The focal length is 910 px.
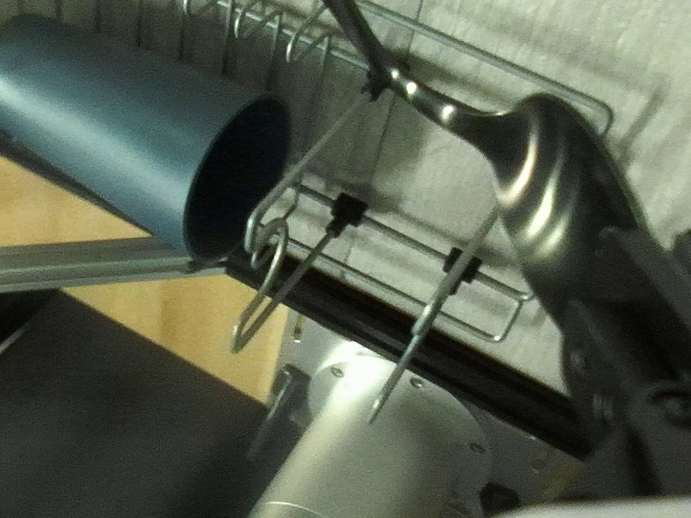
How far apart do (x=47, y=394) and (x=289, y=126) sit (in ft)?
1.795

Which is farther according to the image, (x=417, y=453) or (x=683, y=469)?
(x=417, y=453)

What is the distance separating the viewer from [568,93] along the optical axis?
41.3cm

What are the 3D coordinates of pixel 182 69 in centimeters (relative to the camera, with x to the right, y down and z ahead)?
(-7.8, -9.0, 43.9)

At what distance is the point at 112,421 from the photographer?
2.905 ft

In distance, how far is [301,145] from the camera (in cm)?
49.9

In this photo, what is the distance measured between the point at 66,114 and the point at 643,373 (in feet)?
1.206

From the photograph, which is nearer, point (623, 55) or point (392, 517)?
point (623, 55)

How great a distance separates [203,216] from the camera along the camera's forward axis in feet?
1.535

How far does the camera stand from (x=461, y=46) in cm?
41.5

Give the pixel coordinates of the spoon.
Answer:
(555, 183)

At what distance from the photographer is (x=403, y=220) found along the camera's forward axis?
507 mm

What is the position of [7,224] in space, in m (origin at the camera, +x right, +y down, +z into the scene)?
(-0.253, -0.026, 0.679)

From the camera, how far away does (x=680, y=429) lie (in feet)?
0.373

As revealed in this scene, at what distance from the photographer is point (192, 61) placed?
19.57 inches

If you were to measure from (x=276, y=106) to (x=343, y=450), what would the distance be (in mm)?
193

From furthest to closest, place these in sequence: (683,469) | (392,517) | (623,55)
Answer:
1. (392,517)
2. (623,55)
3. (683,469)

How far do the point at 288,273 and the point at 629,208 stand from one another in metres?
0.403
